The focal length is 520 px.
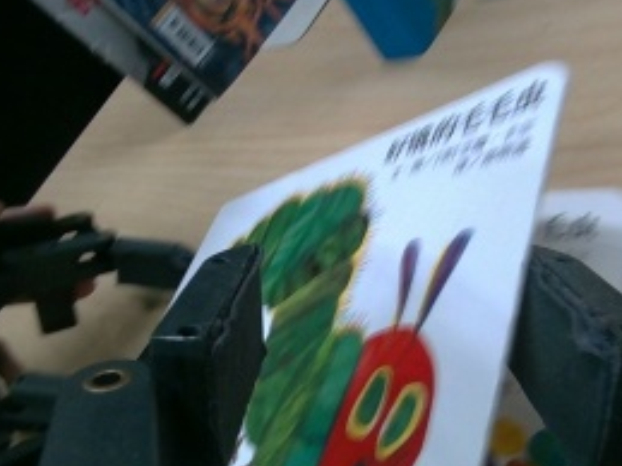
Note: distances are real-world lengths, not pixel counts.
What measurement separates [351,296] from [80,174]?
1.347ft

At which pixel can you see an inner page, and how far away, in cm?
[587,219], 15.2 cm

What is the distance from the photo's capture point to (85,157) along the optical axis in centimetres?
50.1

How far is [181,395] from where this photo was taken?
0.210 ft

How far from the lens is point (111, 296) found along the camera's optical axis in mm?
317

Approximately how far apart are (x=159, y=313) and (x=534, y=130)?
21.4 cm

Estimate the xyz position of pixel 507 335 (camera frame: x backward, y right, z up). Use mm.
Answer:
(-81, 32, -16)

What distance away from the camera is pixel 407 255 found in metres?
0.12

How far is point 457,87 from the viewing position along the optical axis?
0.22 meters

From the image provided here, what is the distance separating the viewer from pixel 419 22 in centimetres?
24.6

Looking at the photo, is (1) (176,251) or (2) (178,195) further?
(2) (178,195)

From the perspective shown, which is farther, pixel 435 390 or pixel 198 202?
pixel 198 202

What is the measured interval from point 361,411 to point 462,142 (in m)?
0.07

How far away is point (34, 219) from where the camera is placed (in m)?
0.26

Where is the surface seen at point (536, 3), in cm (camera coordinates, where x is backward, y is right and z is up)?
(-22.3, 9.8, 10.0)

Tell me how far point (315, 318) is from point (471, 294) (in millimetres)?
62

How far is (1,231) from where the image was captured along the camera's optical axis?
0.25 m

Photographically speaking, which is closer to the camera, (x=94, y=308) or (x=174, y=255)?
(x=174, y=255)

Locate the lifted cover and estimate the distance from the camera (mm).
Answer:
(399,275), 124 mm
